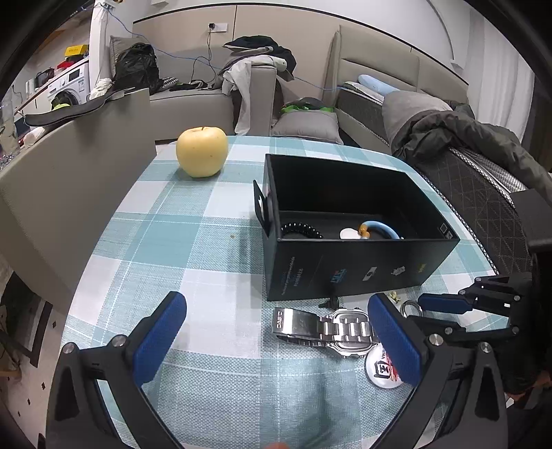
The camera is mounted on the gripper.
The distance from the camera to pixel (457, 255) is 9.2 inches.
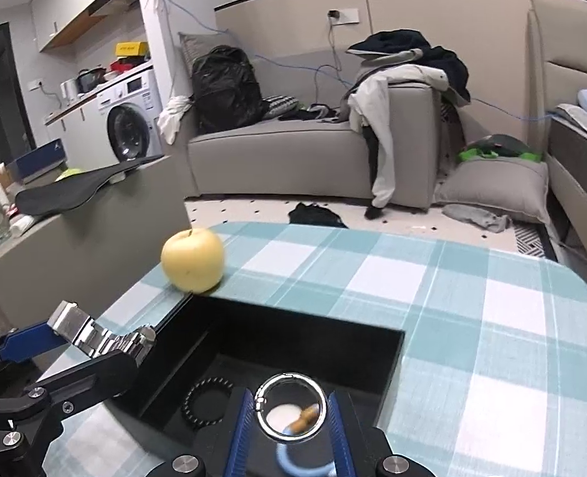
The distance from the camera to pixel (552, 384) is 8.2 inches.
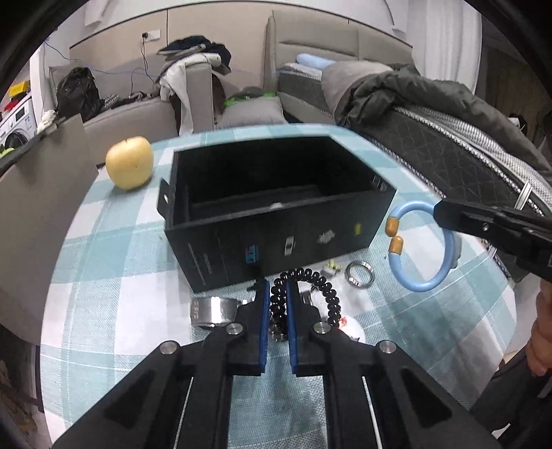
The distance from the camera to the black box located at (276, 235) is 5.5 inches.
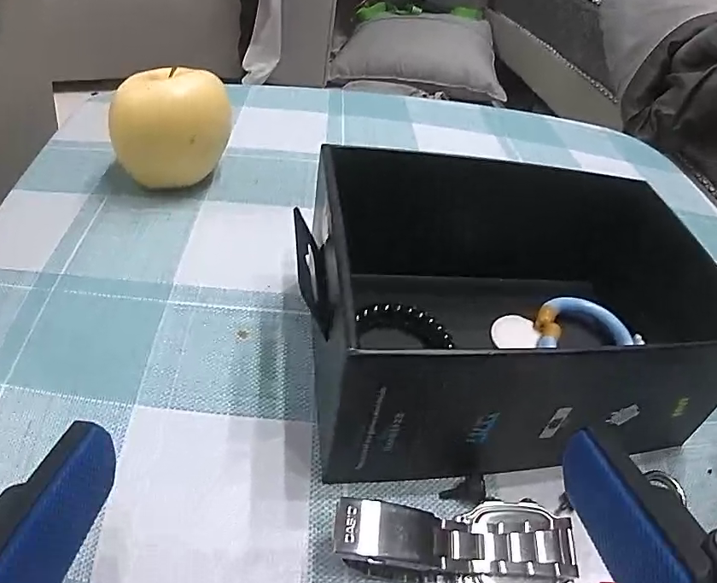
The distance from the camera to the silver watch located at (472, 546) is 6.0 inches.
